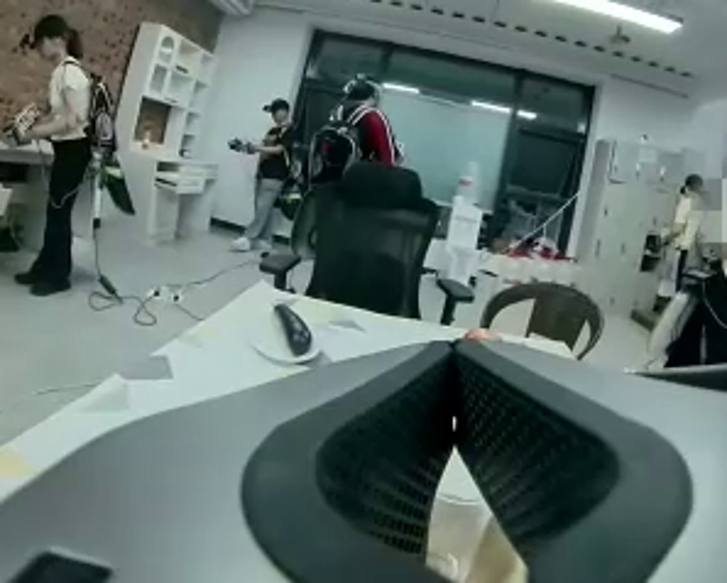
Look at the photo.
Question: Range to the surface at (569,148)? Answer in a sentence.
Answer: From the viewpoint of this photo, the surface at (569,148) is 3.57 m away.

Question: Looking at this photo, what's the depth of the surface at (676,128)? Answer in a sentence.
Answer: The photo places the surface at (676,128) at a depth of 3.04 m.

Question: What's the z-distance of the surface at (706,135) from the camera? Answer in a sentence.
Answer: From the lens, the surface at (706,135) is about 2.98 m away.

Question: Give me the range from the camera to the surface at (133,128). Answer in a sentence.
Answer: The surface at (133,128) appears at a camera distance of 2.88 m.

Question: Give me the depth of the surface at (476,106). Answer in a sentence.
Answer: In this image, the depth of the surface at (476,106) is roughly 3.67 m.

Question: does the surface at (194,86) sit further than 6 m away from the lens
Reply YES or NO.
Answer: NO

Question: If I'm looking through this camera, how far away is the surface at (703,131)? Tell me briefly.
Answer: The depth at the surface at (703,131) is 2.97 m.

